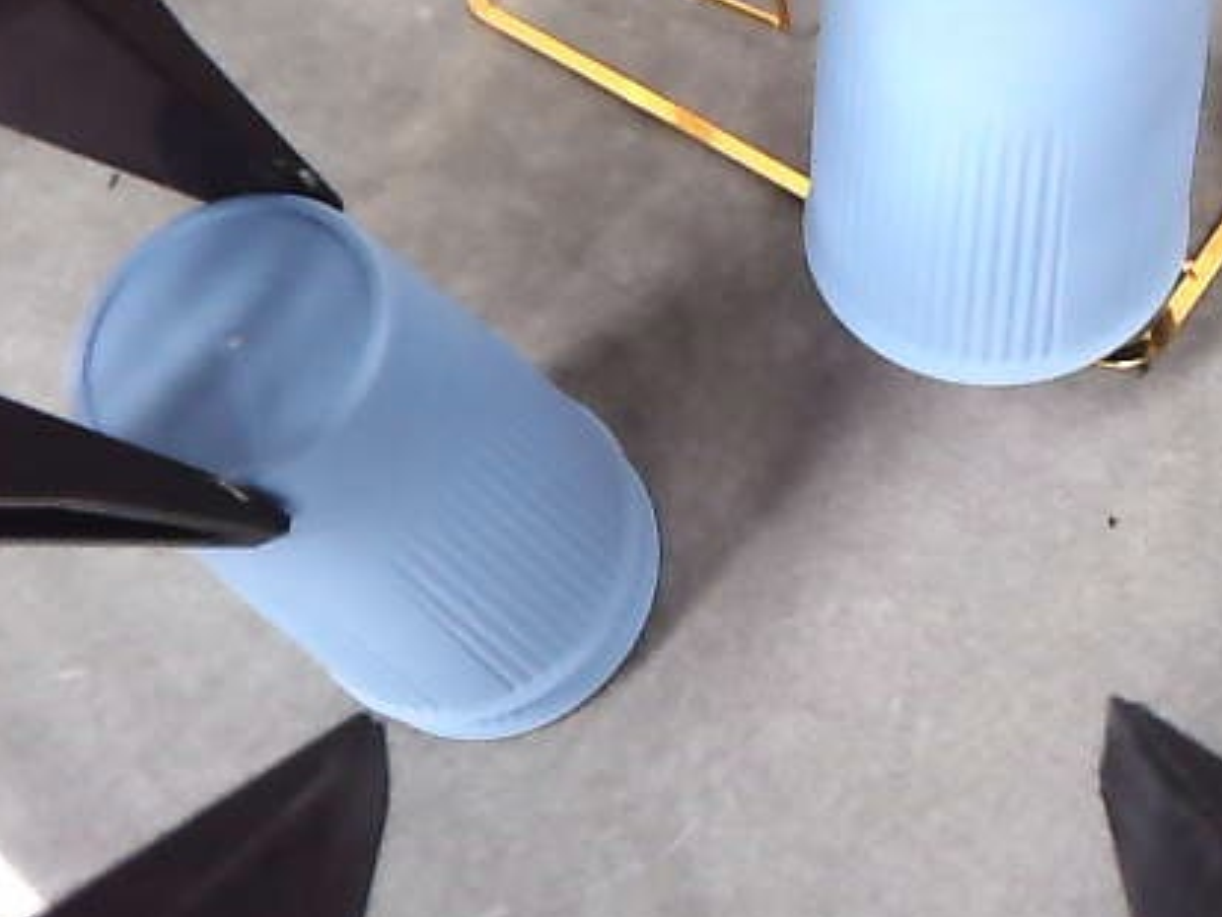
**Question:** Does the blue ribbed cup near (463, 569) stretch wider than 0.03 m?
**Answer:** Yep

